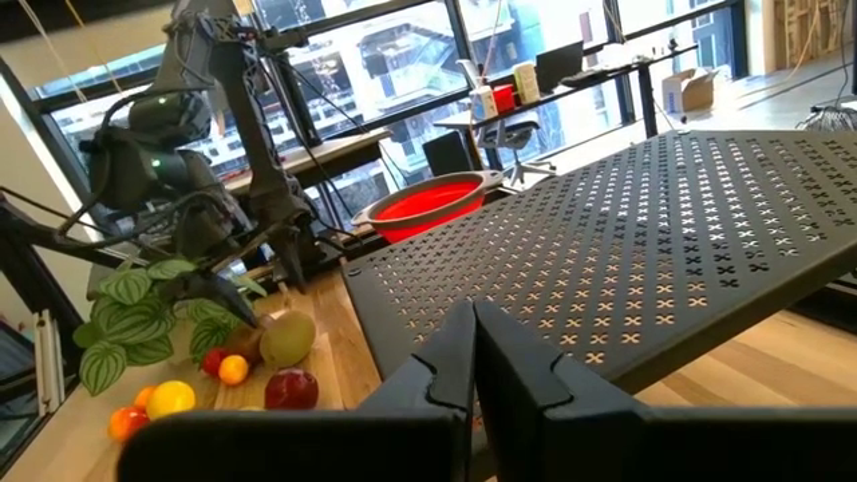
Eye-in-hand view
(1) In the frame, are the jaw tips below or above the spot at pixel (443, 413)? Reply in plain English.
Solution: The jaw tips appear above the spot at pixel (443, 413) in the frame.
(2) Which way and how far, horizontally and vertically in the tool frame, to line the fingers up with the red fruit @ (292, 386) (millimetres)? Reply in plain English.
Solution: It's 146mm to the left and 210mm down in the gripper's frame.
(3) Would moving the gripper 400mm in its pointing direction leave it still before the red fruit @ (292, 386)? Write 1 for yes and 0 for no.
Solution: 0
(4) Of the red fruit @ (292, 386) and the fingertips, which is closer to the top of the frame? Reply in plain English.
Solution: The fingertips are nearer the top of the frame than the red fruit @ (292, 386).
